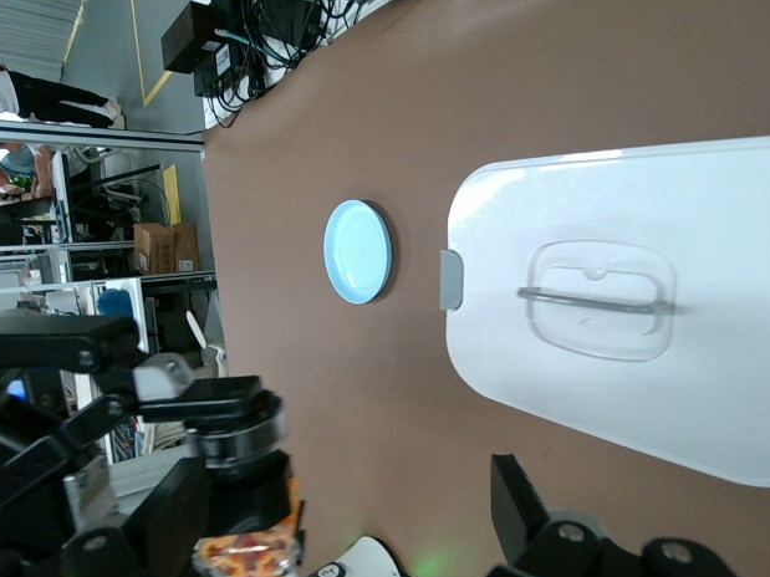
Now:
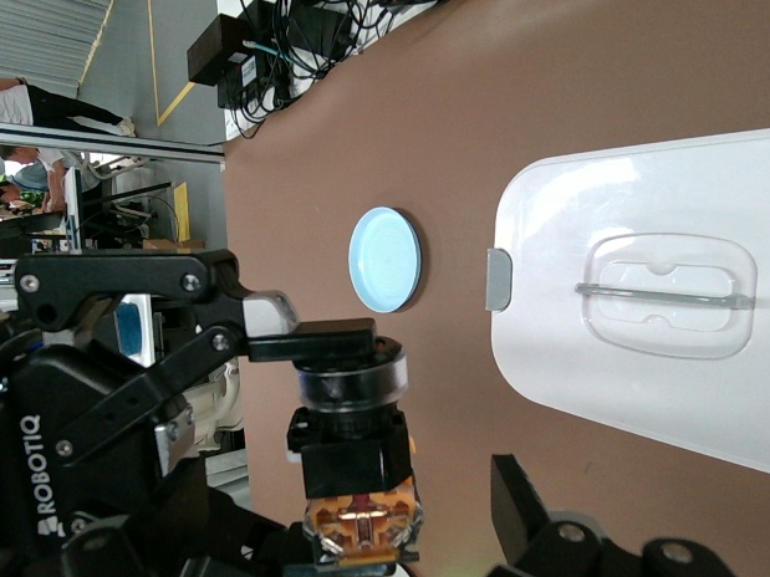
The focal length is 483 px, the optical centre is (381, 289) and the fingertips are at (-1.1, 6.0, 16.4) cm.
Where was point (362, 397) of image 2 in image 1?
[243, 452]
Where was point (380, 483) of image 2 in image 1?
[259, 524]
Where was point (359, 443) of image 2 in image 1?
[240, 492]
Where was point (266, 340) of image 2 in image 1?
[156, 403]
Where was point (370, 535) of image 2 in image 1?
[255, 566]
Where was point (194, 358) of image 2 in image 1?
[91, 422]
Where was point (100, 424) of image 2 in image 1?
[11, 480]
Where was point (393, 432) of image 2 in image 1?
[275, 478]
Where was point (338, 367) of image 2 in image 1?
[222, 427]
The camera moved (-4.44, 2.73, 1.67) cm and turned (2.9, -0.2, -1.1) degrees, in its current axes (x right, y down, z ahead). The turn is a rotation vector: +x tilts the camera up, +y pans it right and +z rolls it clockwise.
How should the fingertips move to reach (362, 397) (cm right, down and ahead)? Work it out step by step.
Same point in image 1: (243, 452)
Lens distortion: small
Corrected for the turn = (243, 452) rotated by (-2.9, 0.2, 1.1) degrees = (239, 477)
Shift in x = 239 - 362 = -123 px
Pixels from centre = 239 - 381 = -142 px
Depth = (focal length * move right - pixels from centre * move ahead) / shift = (483 * (-4.44) - (-142) * 1.67) / (-123) = (-2144.52 - (-237.14)) / (-123) = -1907.38 / (-123) = 15.5 cm
Right of the camera = (x - centre x) * depth / focal length = (362 - 381) * 15.5 / 483 = -0.6 cm
Down from the camera = (y - centre y) * depth / focal length = (397 - 289) * 15.5 / 483 = 3.5 cm
Offset = (right, down, depth) - fingertips = (-0.6, 3.5, 15.5) - (-1.1, 6.0, 16.4) = (0.5, -2.5, -0.9) cm
Would closing now pinch that exact spot? no
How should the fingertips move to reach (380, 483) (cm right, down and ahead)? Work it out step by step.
Same point in image 1: (259, 524)
Lens distortion: small
Corrected for the turn = (259, 524) rotated by (-2.9, 0.2, 1.1) degrees = (253, 552)
Shift in x = 253 - 380 = -127 px
Pixels from centre = 253 - 381 = -128 px
Depth = (focal length * move right - pixels from centre * move ahead) / shift = (483 * (-4.44) - (-128) * 1.67) / (-127) = (-2144.52 - (-213.76)) / (-127) = -1930.76 / (-127) = 15.2 cm
Right of the camera = (x - centre x) * depth / focal length = (380 - 381) * 15.2 / 483 = 0.0 cm
Down from the camera = (y - centre y) * depth / focal length = (483 - 289) * 15.2 / 483 = 6.1 cm
Offset = (right, down, depth) - fingertips = (0.0, 6.1, 15.2) - (-1.1, 6.0, 16.4) = (1.1, 0.1, -1.2) cm
Would closing now pinch that exact spot? yes
